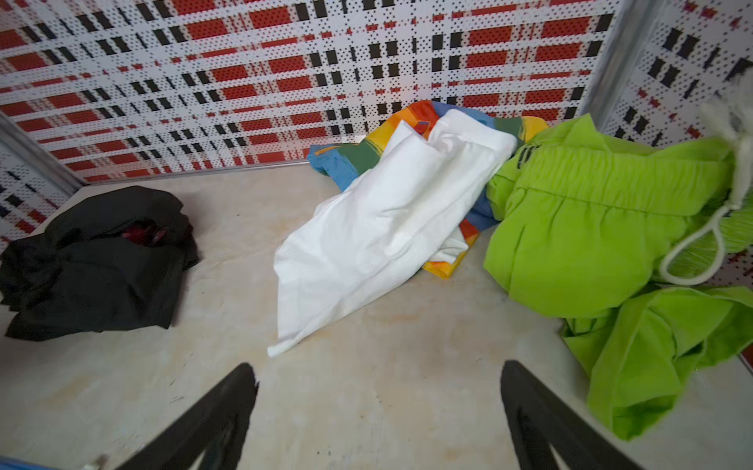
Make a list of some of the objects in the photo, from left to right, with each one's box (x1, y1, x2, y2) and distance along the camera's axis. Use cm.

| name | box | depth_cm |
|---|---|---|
| black cloth | [0, 186, 198, 341] | 36.6 |
| white cloth | [268, 110, 517, 356] | 33.0 |
| colorful striped cloth | [307, 101, 547, 278] | 47.7 |
| lime green shorts | [484, 116, 732, 318] | 24.5 |

